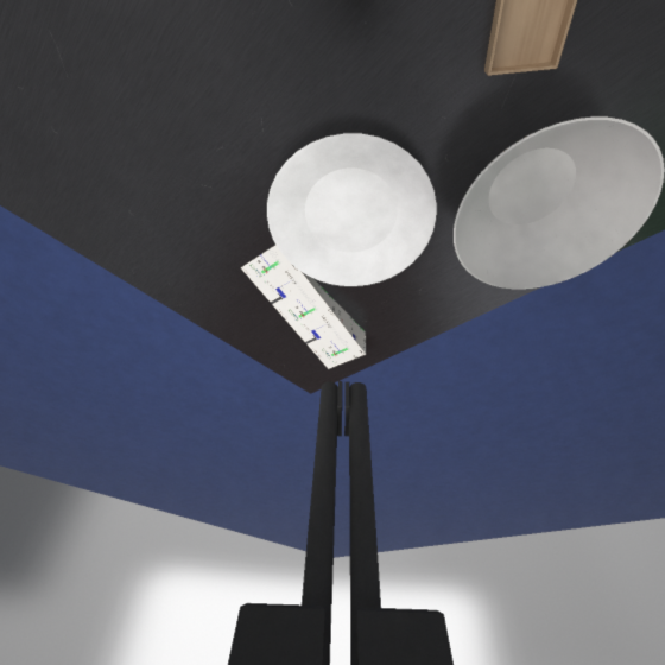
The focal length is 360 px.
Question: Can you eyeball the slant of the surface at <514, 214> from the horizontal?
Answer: approx. 0 deg

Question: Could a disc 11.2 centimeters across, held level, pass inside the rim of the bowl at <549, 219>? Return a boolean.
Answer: true

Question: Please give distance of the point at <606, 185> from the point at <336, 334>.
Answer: approx. 36.2 centimeters

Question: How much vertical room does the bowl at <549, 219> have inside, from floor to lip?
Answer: approx. 6.1 centimeters

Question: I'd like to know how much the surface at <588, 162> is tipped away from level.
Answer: approx. 48 deg

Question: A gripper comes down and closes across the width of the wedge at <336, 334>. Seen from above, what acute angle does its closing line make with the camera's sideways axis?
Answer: approx. 39 deg

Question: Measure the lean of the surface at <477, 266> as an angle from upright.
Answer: approx. 31 deg

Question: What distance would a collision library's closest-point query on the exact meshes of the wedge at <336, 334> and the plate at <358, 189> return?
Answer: approx. 1.6 centimeters

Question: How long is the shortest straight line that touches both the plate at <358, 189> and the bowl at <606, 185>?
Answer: approx. 3.2 centimeters

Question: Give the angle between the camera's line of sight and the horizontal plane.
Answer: approx. 41 deg

